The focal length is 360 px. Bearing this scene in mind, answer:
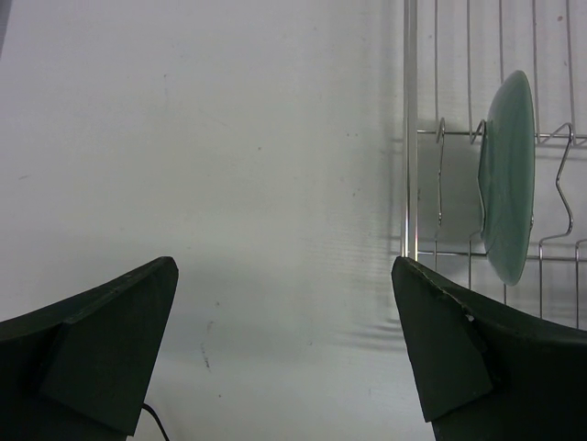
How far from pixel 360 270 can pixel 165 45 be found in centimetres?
29.6

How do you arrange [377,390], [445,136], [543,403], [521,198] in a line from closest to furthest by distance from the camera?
1. [543,403]
2. [521,198]
3. [377,390]
4. [445,136]

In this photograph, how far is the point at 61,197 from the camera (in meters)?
0.347

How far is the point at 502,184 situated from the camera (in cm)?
20.4

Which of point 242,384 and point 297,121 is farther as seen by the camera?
point 297,121

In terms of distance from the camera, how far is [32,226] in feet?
1.134

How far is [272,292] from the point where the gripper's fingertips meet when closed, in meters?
0.187

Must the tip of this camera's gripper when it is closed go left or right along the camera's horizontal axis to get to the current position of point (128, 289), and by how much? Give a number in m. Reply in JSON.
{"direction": "left", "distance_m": 0.045}

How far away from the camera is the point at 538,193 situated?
1.078ft

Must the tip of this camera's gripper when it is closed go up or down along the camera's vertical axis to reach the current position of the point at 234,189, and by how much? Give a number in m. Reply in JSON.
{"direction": "up", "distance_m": 0.050}

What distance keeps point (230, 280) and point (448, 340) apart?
10.23 inches

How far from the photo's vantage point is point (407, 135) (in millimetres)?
340

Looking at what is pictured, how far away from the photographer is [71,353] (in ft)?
0.267

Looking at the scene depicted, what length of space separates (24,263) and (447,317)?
391 mm

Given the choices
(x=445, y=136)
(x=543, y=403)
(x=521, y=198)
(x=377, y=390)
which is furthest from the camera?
(x=445, y=136)

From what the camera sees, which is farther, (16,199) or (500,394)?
(16,199)

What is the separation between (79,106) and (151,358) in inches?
13.02

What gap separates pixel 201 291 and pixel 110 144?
17.1 centimetres

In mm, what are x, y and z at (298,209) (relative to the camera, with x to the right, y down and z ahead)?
(2, -15, 337)

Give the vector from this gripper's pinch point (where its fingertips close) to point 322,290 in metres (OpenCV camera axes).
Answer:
(0.030, 0.043, 0.179)

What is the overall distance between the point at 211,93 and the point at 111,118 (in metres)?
0.103

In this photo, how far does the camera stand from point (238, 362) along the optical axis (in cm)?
32.5

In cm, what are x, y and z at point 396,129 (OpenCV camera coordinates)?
(9.6, -9.2, 34.1)

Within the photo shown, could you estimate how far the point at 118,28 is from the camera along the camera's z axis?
364 millimetres

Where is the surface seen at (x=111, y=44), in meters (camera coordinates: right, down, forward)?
(-0.189, -0.185, 0.363)

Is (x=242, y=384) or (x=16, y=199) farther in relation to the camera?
(x=16, y=199)

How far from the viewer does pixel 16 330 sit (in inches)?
2.90
